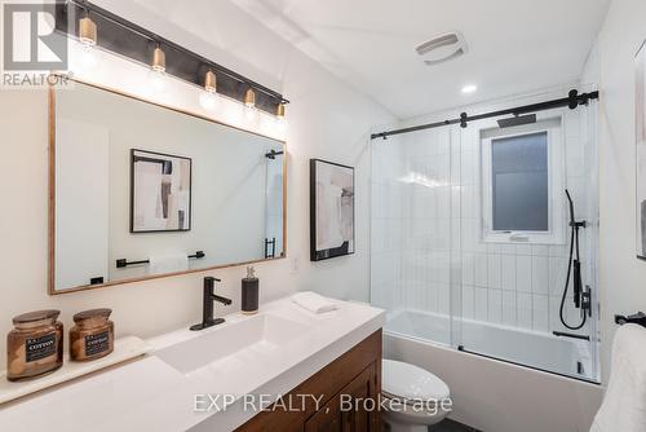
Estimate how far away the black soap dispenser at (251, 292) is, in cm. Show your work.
Edges: (250, 266), (250, 313)
Physical size: about 23.7 cm
Size in pixels = 313 - 266 = 47 px
Focal length: about 290 px
Distance = focal length * physical size / size in pixels = 290 * 23.7 / 47 = 146.2 cm
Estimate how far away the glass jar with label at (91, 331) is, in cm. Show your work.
Edges: (91, 309), (91, 360)
Physical size: about 16.2 cm
Size in pixels = 360 - 309 = 51 px
Distance = focal length * physical size / size in pixels = 290 * 16.2 / 51 = 92.1 cm
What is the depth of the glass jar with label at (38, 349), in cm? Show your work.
Edges: (34, 311), (34, 377)
Physical size: about 18.3 cm
Size in pixels = 377 - 311 = 66 px
Distance = focal length * physical size / size in pixels = 290 * 18.3 / 66 = 80.4 cm
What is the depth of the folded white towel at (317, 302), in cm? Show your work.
Edges: (293, 294), (333, 310)
Physical size: about 23.8 cm
Size in pixels = sqrt((333 - 293)^2 + (310 - 294)^2) = 43 px
Distance = focal length * physical size / size in pixels = 290 * 23.8 / 43 = 160.5 cm
